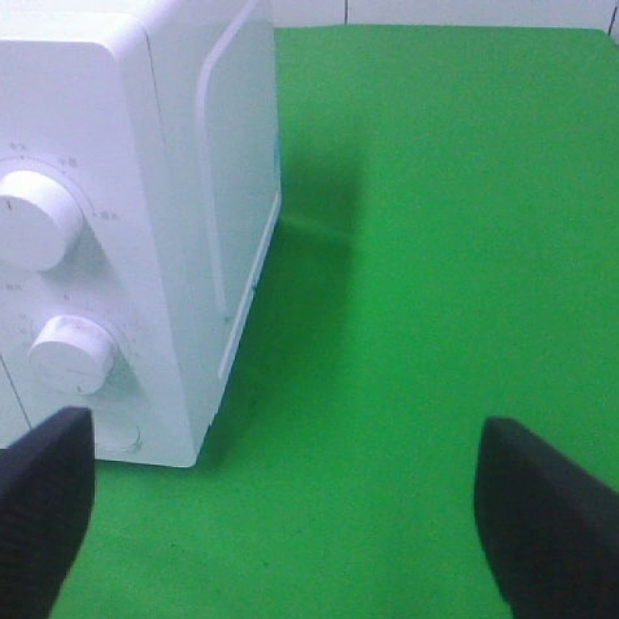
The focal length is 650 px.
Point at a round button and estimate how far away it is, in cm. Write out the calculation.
Pixel: (30, 221)
Edges: (0, 257), (59, 183)
Size in the image = sqrt((59 - 0)^2 + (257 - 183)^2) = 95 px
Actual size ≈ 4.0 cm
Distance = focal length * actual size / size in the image = 650 * 4.0 / 95 = 27.4 cm
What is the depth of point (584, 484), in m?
0.094
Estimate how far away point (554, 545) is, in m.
0.092
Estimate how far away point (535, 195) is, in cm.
60.3
